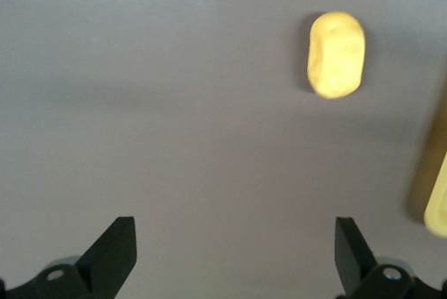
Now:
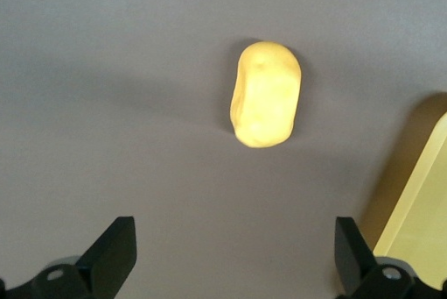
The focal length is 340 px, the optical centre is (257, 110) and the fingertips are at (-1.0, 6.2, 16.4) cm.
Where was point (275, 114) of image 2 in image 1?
[348, 67]
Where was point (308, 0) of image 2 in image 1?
out of view
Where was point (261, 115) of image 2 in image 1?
[337, 69]
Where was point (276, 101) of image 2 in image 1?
[348, 56]
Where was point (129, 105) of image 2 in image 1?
[223, 83]
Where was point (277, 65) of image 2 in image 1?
[345, 28]
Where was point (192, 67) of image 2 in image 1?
[272, 42]
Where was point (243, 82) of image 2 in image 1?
[319, 46]
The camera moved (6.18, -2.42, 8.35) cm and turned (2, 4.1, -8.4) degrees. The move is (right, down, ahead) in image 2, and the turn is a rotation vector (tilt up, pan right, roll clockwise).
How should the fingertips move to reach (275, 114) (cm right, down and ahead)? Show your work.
In image 1: (348, 67)
Lens distortion: small
Corrected for the turn = (348, 67) rotated by (-2, -4.1, 8.4) degrees = (327, 91)
Parallax in x = 327 − 275 = 52 px
Pixels from centre = 327 − 257 = 70 px
Depth = (focal length × move right − pixels from centre × move ahead) / parallax = (340 × 6.18 − 70 × 8.35) / 52 = (2101.2 − 584.5) / 52 = 1516.7 / 52 = 29.2 cm
Right of the camera = (x − centre x) × depth / focal length = (275 − 257) × 29.2 / 340 = 1.5 cm
Down from the camera = (y − centre y) × depth / focal length = (114 − 110) × 29.2 / 340 = 0.3 cm
Offset = (right, down, depth) − fingertips = (1.5, 0.3, 29.2) − (-1.0, 6.2, 16.4) = (2.5, -5.9, 12.8) cm
Between the fingers? no
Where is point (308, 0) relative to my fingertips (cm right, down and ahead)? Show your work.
In image 1: out of view, so can't triangulate
Depth ≈ 30.6 cm
Right of the camera = (x − centre x) × depth / focal length = (308 − 257) × 30.6 / 340 = 4.6 cm
Down from the camera = (y − centre y) × depth / focal length = (0 − 110) × 30.6 / 340 = -9.9 cm
Offset = (right, down, depth) − fingertips = (4.6, -9.9, 30.6) − (-1.0, 6.2, 16.4) = (5.6, -16.1, 14.2) cm
Between the fingers? no
